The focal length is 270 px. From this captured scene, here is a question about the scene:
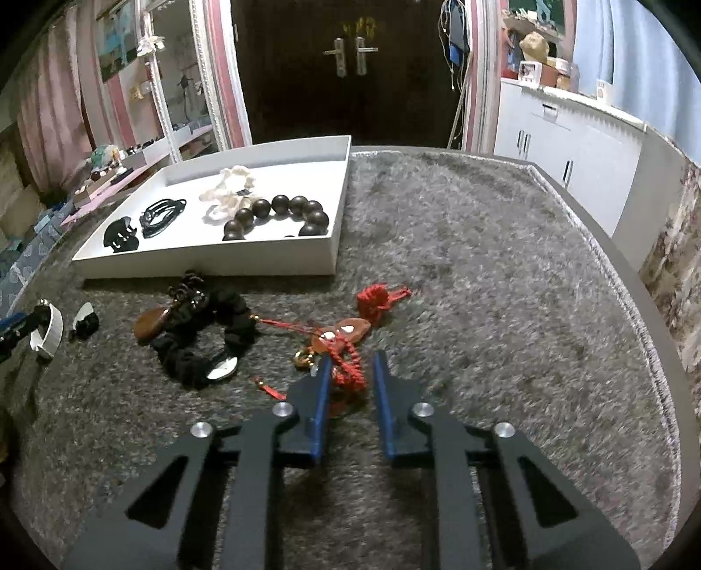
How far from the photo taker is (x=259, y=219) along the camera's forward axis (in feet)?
0.810

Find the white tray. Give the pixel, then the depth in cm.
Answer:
[210,257], 17.8 cm

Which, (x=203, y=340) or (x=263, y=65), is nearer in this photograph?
(x=203, y=340)

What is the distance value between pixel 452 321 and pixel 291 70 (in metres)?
1.805

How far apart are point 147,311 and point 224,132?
61.74 inches

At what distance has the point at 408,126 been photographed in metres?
1.493

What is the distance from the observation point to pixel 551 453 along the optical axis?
0.294 ft

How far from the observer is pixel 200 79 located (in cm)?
98.5

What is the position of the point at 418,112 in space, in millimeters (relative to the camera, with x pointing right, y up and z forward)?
(429, 1115, 1417)

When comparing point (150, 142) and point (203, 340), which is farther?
point (150, 142)

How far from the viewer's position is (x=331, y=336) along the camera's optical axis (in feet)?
0.484

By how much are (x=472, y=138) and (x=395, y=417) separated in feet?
5.834

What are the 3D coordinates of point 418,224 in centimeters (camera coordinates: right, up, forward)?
(5.8, 5.5, 22.6)

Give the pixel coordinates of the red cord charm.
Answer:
(346, 351)

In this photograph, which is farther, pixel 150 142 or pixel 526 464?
pixel 150 142

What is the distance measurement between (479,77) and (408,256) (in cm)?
161.7

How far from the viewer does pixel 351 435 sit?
11.3 cm

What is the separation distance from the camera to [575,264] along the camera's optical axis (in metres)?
0.182

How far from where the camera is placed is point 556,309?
0.500 ft
